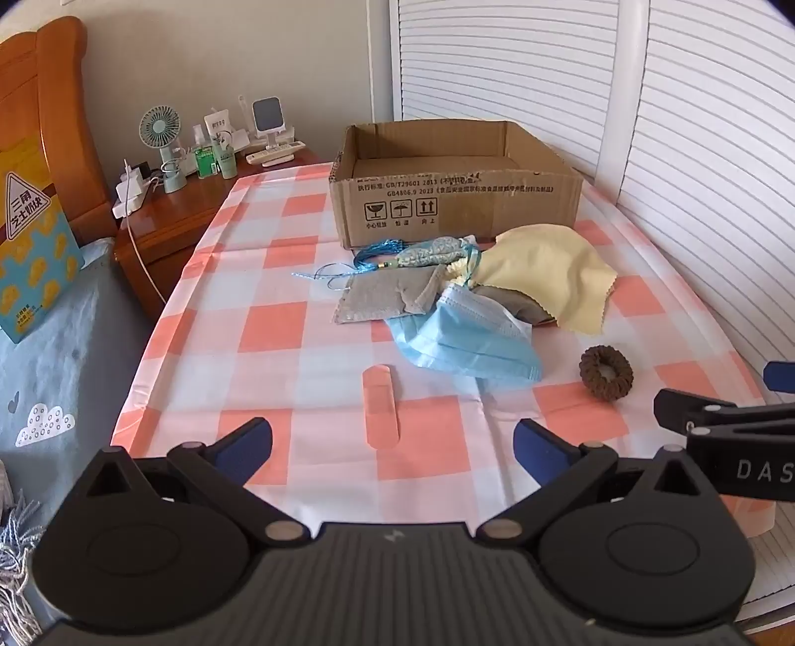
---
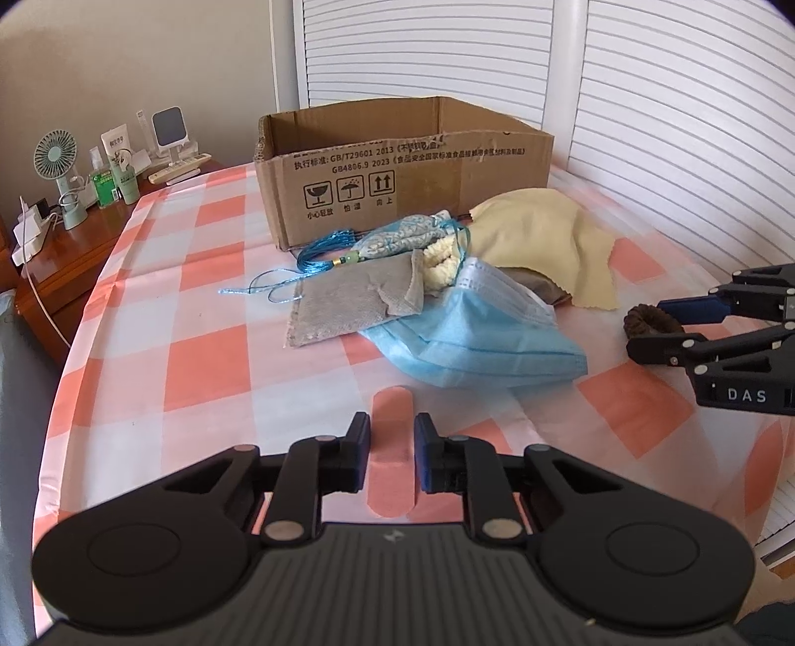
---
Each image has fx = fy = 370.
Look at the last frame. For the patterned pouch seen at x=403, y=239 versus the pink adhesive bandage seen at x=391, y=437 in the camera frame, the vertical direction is up.
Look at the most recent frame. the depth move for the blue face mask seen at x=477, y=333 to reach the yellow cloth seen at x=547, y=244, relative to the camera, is farther
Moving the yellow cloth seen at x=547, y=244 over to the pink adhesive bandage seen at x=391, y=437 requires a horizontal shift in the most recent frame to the left.
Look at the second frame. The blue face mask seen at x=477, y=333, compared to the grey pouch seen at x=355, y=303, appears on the right side in the image.
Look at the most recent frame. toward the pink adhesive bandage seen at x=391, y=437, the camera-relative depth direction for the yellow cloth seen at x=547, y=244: closer
